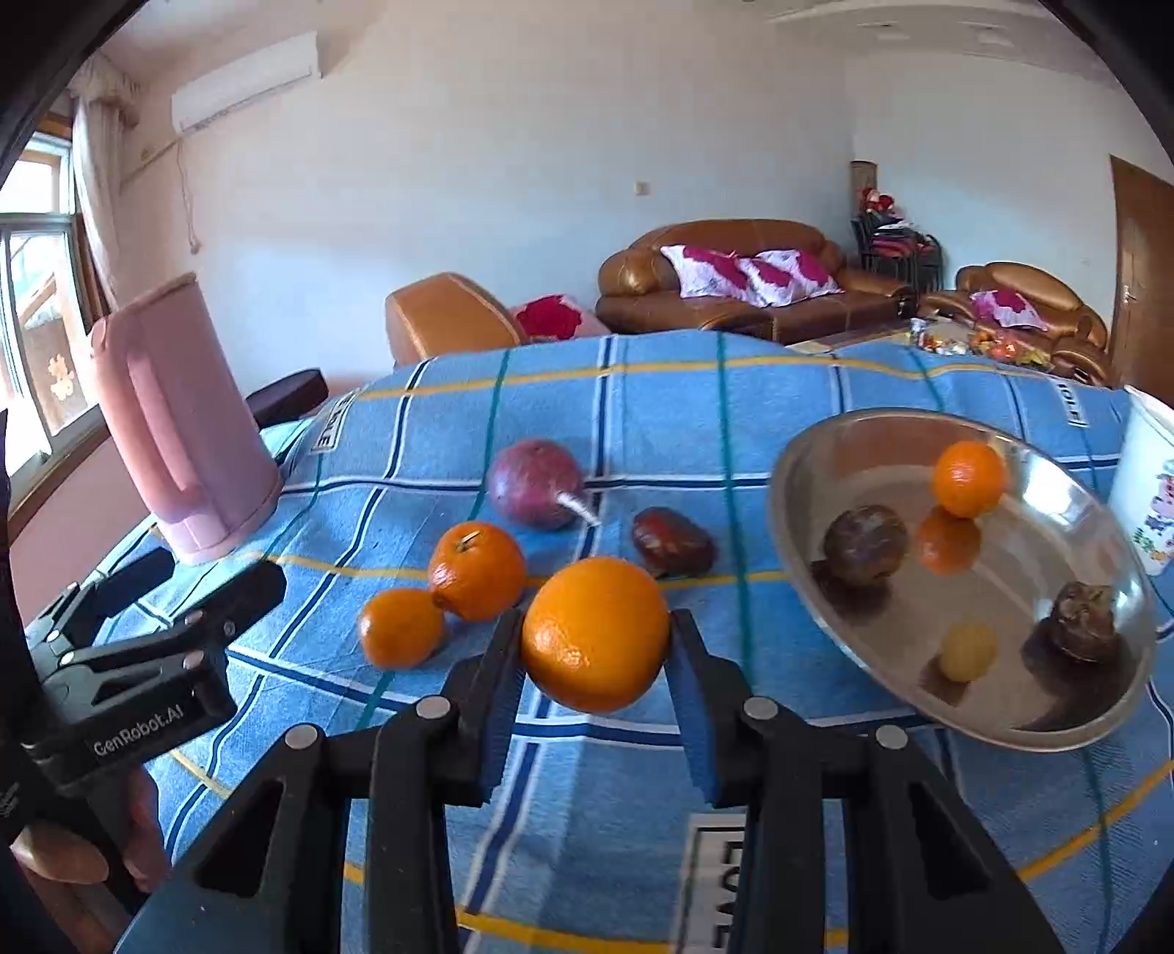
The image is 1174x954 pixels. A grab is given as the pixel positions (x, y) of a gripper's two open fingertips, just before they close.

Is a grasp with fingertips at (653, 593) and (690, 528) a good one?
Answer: Yes

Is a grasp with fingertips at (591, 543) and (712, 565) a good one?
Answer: No

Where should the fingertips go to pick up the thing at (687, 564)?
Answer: [[644, 615], [699, 514]]

